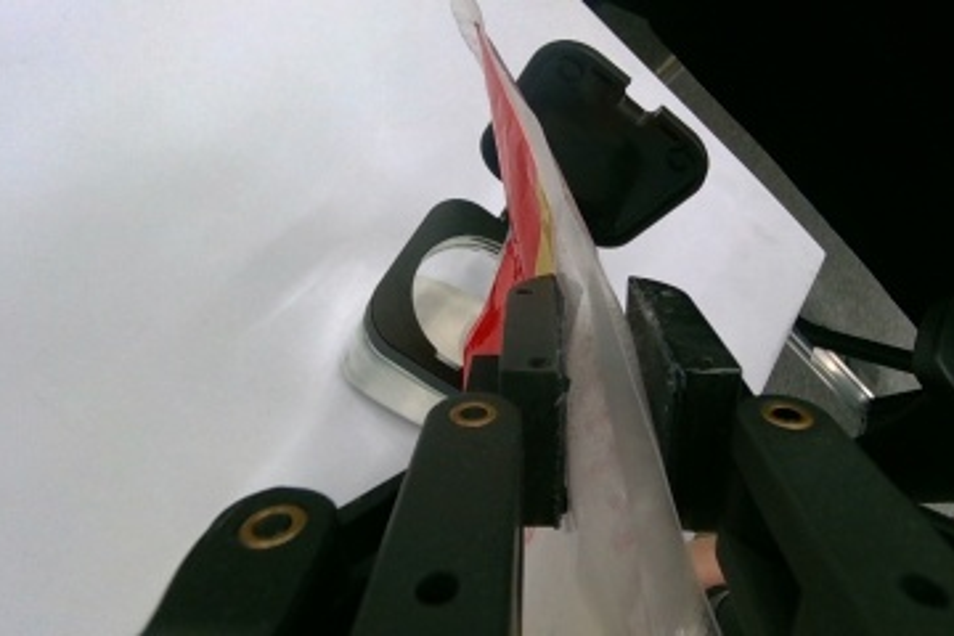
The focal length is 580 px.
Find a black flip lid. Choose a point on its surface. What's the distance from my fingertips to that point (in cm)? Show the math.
Where the fingertips would meet: pixel (586, 328), depth ~ 11.2 cm
Black flip lid: pixel (597, 141), depth ~ 20.1 cm
Ahead = object depth - fingertip depth = 20.1 - 11.2 = 8.9 cm
Right of the fingertips ~ 1.2 cm
Down from the fingertips ~ -6.4 cm
Total distance = sqrt(ahead**2 + right**2 + down**2) = sqrt(8.9**2 + 1.2**2 + (-6.4)**2) = 11.0 cm
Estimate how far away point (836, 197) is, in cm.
120.4
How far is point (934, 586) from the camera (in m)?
0.05
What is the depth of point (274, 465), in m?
0.25
